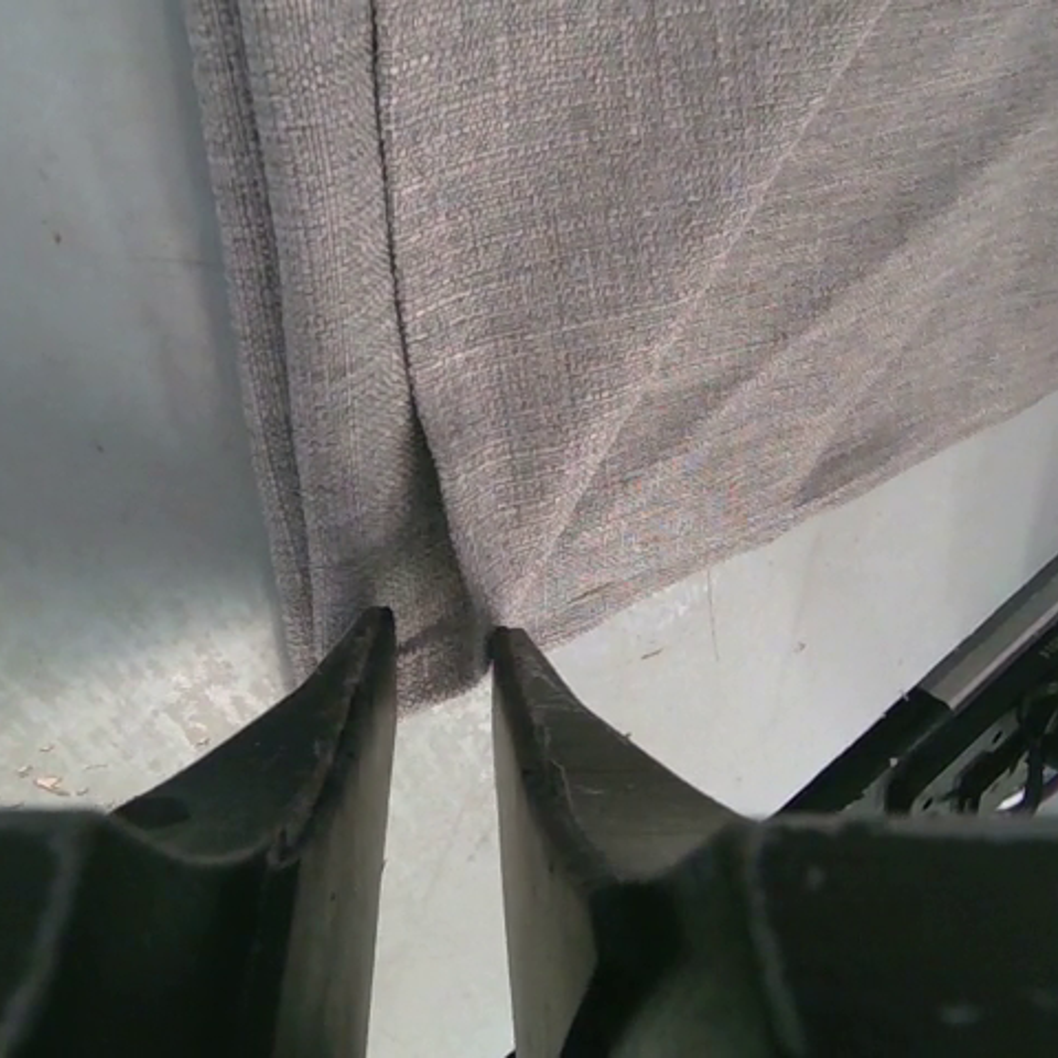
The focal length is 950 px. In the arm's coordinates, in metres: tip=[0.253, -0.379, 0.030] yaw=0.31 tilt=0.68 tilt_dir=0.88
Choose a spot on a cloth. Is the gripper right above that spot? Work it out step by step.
Cloth: pixel (677, 252)
Going straight down, the gripper lands at: (389, 597)
Error right in the picture: about 0.046 m
Error up in the picture: about 0.053 m
Picture right, in the arm's axes = (cos(yaw), sin(yaw)) = (cos(0.31), sin(0.31)) = (0.952, 0.305)
Picture up, in the arm's axes = (-sin(yaw), cos(yaw)) = (-0.305, 0.952)
Move = error right * picture right + error up * picture up = 0.046 * (0.952, 0.305) + 0.053 * (-0.305, 0.952) = (0.028, 0.064) m
Goal = tip + move = (0.253, -0.379) + (0.028, 0.064) = (0.281, -0.315) m
Length of the move = sqrt(0.028^2 + 0.064^2) = 0.070 m
Lined up (within 0.02 m)? 0.070 >= 0.02, so no
